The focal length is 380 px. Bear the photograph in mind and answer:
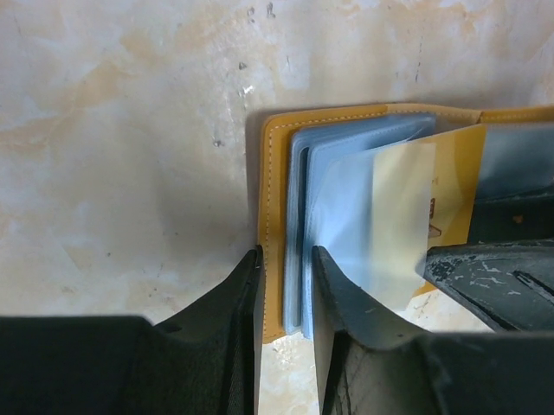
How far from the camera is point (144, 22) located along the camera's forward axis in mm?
103

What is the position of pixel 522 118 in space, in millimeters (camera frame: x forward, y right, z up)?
(165, 111, 41)

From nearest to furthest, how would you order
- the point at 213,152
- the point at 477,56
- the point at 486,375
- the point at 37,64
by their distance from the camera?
1. the point at 486,375
2. the point at 37,64
3. the point at 213,152
4. the point at 477,56

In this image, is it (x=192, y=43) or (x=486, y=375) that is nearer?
(x=486, y=375)

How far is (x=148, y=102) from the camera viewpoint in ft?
0.367

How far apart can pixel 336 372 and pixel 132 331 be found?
2.09 inches

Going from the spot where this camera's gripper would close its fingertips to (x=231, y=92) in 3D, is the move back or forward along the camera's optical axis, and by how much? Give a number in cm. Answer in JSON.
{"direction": "back", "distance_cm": 2.7}

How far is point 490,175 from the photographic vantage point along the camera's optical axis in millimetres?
167

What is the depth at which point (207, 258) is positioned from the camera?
14.4cm

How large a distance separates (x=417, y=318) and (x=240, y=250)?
0.144 metres

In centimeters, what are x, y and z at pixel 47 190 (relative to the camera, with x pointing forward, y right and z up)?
(10.9, -6.6, 0.5)

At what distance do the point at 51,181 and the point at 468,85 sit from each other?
0.573ft

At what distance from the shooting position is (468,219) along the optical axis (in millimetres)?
175

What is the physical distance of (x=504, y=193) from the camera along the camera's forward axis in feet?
0.574

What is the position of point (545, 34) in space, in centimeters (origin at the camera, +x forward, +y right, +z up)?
(18.3, 13.6, 8.8)

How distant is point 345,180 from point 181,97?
2.58 inches

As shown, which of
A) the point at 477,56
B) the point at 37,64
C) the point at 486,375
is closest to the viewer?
the point at 486,375

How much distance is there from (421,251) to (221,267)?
0.091 m

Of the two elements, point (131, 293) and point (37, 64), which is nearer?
point (37, 64)

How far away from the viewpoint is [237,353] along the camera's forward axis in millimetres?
83

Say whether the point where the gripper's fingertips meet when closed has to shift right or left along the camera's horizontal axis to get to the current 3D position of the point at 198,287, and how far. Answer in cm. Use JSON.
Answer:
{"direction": "left", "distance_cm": 3.4}

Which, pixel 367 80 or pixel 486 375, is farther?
pixel 367 80

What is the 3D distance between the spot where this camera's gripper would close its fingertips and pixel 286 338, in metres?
0.056

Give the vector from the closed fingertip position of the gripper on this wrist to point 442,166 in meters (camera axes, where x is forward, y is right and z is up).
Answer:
(0.005, 0.065, 0.037)

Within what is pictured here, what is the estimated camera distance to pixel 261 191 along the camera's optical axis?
0.451 ft

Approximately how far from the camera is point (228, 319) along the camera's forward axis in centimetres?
7.8

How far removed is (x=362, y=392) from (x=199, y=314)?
40 mm
